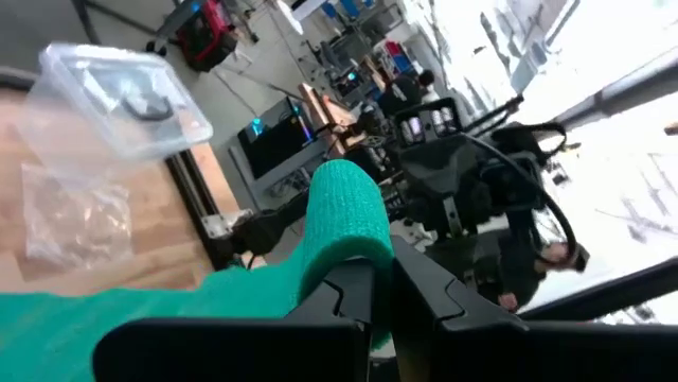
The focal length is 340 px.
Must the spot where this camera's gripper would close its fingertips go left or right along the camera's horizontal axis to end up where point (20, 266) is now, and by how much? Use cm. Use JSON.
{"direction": "left", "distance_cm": 43.4}

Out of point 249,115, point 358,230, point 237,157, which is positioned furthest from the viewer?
point 249,115

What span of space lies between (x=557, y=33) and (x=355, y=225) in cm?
422.9

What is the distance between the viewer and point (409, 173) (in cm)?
28.2

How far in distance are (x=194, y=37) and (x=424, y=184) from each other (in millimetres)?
2742

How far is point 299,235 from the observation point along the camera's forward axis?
2760mm

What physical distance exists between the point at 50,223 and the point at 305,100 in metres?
1.779

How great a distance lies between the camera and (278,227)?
692 millimetres

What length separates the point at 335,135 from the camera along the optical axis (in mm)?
2150

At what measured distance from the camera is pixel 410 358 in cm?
7.2

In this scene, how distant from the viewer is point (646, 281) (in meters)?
0.488

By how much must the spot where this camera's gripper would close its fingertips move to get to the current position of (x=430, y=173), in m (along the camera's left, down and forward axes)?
(-0.063, -0.036, 0.169)

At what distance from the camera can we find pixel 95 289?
1.693 feet

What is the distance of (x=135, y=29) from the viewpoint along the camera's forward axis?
7.077ft

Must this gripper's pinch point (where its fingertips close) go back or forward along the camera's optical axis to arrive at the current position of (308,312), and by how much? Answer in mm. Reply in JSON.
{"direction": "back", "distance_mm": 49}

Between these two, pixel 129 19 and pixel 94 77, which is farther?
pixel 129 19

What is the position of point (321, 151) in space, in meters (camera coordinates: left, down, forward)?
(0.125, -0.270, 2.183)

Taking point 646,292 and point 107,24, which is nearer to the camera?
point 646,292

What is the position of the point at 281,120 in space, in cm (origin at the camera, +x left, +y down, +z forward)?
(43.7, -53.4, 250.3)

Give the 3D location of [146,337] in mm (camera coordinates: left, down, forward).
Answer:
(19, 14, 34)

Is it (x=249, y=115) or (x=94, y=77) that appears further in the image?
(x=249, y=115)

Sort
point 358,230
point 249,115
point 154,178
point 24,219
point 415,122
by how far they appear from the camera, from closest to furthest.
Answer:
point 358,230, point 415,122, point 24,219, point 154,178, point 249,115

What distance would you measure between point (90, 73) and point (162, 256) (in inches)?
13.11

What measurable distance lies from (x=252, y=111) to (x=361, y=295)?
3.206 m

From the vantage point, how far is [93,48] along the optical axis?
1.675 ft

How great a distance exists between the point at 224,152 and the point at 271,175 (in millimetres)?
369

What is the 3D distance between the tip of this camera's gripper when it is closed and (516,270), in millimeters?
237
